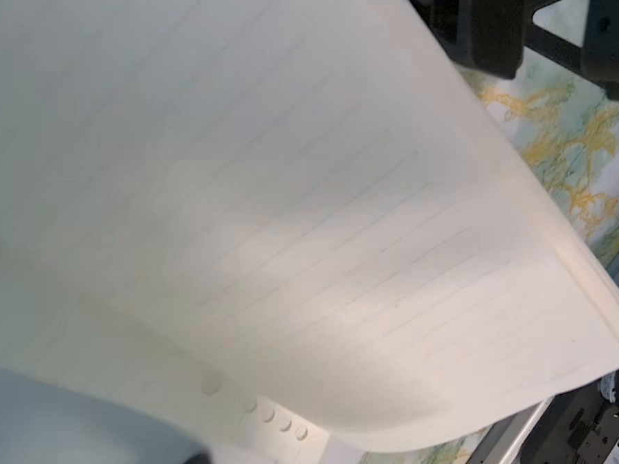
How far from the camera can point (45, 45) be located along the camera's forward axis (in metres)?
0.10

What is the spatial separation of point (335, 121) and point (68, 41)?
51 millimetres

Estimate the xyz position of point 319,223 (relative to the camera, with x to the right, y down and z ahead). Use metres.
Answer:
(0.004, -0.002, 0.115)

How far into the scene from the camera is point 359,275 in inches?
4.82

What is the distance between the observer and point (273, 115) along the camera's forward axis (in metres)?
0.10

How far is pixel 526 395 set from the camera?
12.6 centimetres

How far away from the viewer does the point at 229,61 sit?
0.09 meters

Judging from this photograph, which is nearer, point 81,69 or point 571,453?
point 81,69

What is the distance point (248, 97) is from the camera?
0.10m

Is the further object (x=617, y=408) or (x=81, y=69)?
(x=617, y=408)

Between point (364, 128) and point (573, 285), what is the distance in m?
0.06

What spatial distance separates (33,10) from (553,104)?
22.4cm

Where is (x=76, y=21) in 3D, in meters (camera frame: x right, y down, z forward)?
(-0.040, -0.036, 0.098)

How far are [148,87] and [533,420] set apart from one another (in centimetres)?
28.4

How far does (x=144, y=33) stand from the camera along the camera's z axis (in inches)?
3.74

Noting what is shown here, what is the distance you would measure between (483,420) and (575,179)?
0.17m

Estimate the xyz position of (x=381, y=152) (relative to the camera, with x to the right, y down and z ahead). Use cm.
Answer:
(1.6, -1.6, 9.7)

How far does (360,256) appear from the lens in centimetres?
11.8

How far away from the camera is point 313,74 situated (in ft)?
0.29
